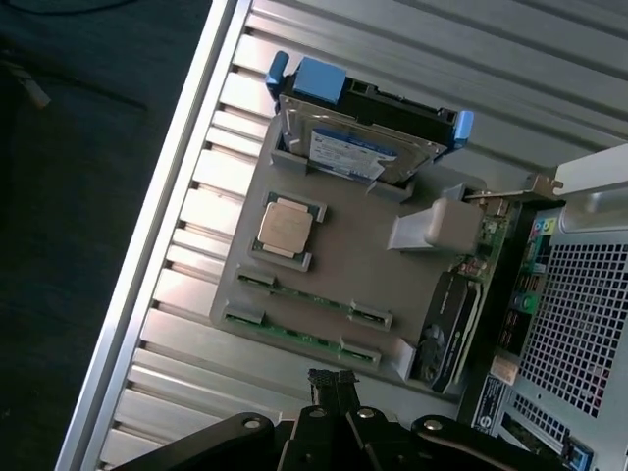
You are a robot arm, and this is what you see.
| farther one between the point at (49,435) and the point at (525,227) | the point at (49,435) |
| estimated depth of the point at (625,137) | 38.4 centimeters |
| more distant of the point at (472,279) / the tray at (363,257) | the tray at (363,257) |
